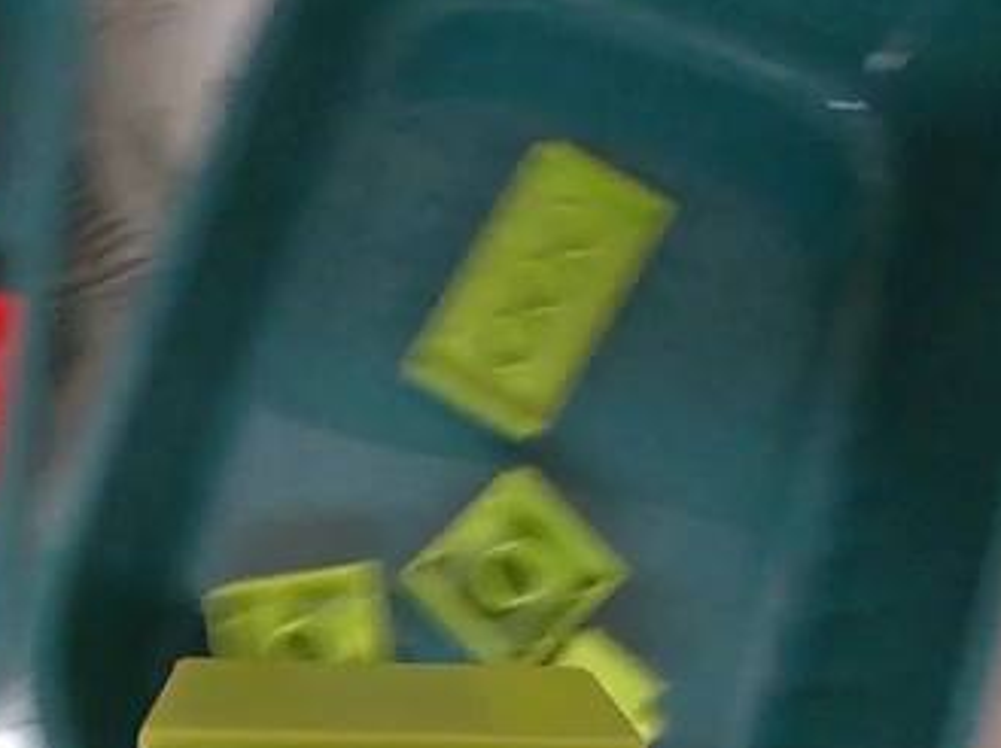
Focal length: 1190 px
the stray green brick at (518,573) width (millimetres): 36
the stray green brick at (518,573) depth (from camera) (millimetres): 250
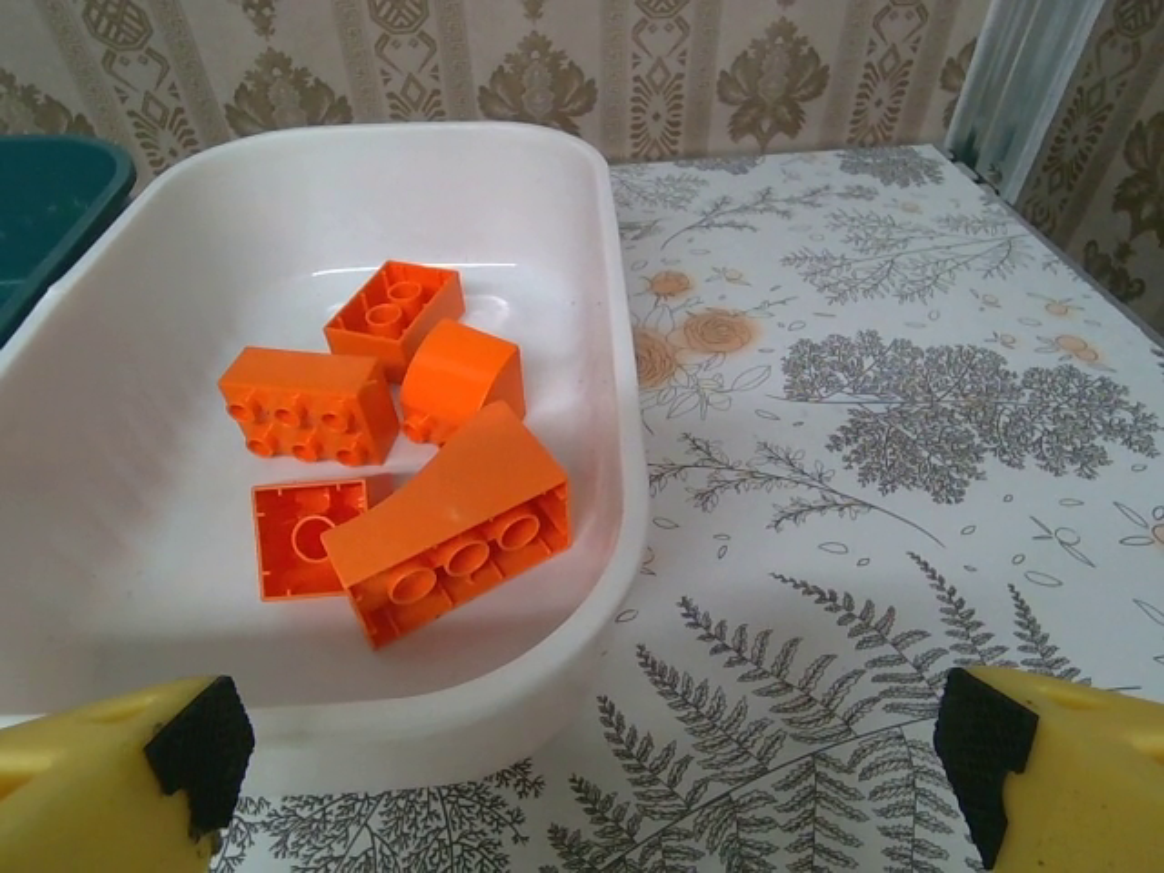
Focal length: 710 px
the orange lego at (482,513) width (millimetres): 39
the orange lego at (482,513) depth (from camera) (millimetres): 184
